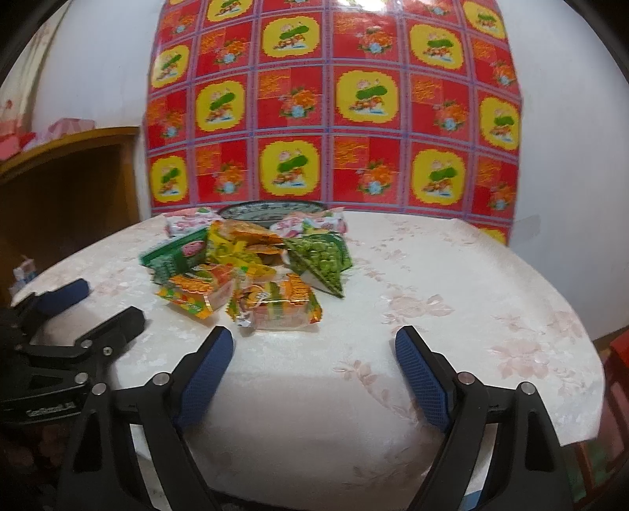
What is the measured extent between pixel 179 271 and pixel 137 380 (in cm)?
8.2

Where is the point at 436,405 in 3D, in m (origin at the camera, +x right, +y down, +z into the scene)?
(0.042, 0.049, 0.065)

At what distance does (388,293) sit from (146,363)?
0.544 feet

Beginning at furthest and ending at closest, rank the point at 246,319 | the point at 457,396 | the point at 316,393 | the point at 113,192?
the point at 113,192 > the point at 246,319 > the point at 316,393 > the point at 457,396

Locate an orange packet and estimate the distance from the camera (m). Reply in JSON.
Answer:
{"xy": [275, 307], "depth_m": 0.125}

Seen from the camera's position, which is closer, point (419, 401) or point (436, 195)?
point (419, 401)

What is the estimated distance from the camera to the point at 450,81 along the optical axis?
12.51 inches

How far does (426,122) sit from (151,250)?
1.555ft

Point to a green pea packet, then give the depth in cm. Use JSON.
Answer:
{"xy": [322, 256], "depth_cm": 17.1}

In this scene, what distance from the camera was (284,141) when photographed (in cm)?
41.9

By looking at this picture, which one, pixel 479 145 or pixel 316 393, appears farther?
pixel 479 145

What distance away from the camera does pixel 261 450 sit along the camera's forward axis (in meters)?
0.068

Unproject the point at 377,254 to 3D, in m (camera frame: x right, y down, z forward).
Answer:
(0.064, -0.009, 0.241)

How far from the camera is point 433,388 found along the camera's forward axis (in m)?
0.071

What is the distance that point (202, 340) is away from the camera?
0.403 ft

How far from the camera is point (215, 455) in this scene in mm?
63

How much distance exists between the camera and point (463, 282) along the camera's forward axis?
178mm

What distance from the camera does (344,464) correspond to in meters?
0.063

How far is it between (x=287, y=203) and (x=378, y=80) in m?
0.303
